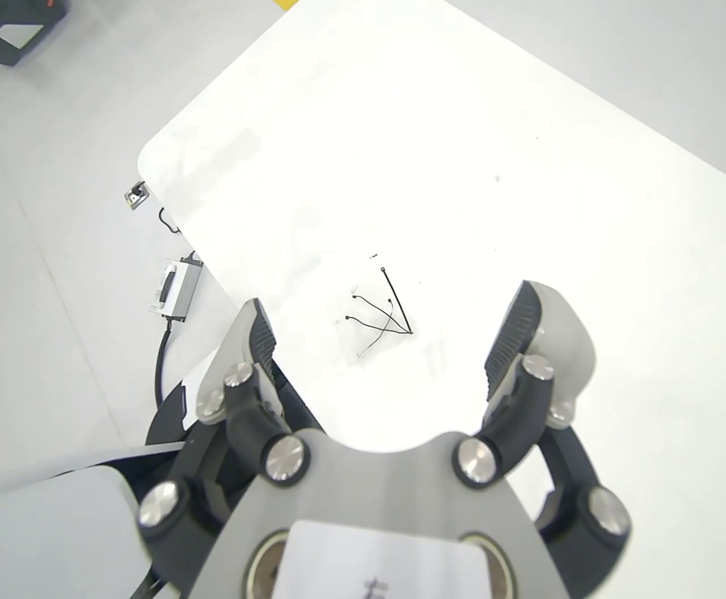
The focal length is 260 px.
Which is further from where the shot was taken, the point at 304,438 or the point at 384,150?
the point at 384,150

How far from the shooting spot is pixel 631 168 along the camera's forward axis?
0.331 meters

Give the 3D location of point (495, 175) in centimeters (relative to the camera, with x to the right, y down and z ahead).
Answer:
(15.9, -15.1, 36.1)

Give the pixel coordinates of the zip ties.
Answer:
(391, 319)

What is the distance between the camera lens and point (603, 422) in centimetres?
28.9

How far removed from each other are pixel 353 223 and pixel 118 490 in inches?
17.40

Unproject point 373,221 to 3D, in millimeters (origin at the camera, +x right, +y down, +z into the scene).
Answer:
(-17, -88, 381)

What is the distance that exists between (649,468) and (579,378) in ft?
1.134

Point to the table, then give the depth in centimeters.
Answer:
(397, 141), 39.7 centimeters

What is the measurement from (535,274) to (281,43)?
0.594m

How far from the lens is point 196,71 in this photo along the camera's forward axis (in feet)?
4.742

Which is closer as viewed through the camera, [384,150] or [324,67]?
[384,150]

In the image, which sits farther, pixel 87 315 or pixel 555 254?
pixel 87 315

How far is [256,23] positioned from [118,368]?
1.944 metres

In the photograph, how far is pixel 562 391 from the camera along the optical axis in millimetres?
78

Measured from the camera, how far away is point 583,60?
1069mm

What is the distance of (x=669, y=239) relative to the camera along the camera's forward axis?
31.1 centimetres

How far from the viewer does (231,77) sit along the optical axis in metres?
0.473

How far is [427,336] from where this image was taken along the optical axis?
0.339m
